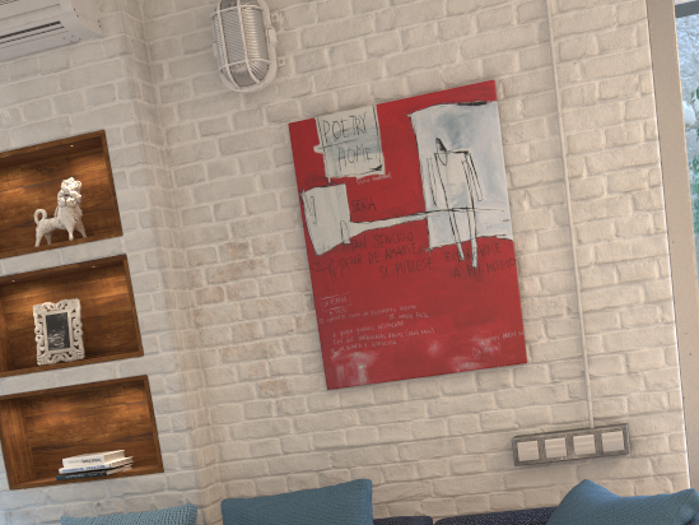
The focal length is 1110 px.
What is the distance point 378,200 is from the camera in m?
4.10

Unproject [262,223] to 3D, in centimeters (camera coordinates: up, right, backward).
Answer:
(13, -32, -425)

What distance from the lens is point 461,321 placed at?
13.1 feet

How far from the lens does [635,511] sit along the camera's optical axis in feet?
10.1

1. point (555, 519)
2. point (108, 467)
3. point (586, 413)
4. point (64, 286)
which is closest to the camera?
point (555, 519)

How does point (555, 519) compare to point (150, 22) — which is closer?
point (555, 519)

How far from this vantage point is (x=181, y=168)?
14.3 feet

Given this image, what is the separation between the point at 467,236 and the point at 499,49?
2.02 feet

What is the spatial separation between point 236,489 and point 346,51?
5.37 feet

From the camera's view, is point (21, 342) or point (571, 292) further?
point (21, 342)

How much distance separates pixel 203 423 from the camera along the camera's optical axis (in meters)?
4.24

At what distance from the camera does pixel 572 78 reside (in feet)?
13.0

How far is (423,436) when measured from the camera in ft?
13.3

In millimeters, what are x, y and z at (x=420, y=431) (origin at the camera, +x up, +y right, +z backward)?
(-604, 262, -4056)

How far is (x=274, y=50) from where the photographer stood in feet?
13.8

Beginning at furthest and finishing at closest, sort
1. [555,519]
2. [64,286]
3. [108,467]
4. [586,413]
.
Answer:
[64,286]
[108,467]
[586,413]
[555,519]

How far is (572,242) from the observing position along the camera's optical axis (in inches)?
154

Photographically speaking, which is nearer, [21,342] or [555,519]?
[555,519]

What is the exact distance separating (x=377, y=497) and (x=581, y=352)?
92cm

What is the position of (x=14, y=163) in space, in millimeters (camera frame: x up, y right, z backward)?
(363, -1288, -4509)

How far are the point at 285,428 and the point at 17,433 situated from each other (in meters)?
1.12

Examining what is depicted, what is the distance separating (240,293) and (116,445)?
80cm

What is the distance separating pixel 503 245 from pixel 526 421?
0.62 metres
